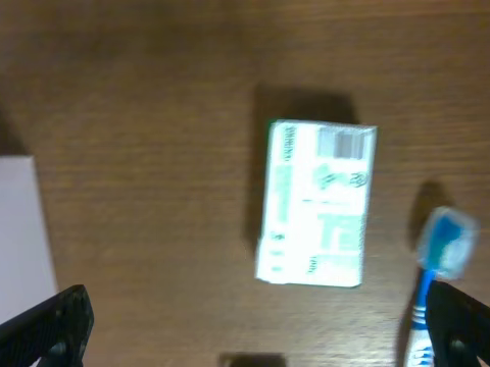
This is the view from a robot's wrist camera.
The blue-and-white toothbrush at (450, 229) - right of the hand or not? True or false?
true

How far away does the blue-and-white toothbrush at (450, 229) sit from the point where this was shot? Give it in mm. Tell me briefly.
Looks like 180 mm.

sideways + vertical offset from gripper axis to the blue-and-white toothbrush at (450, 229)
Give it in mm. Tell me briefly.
Go 110 mm to the right and 27 mm down.

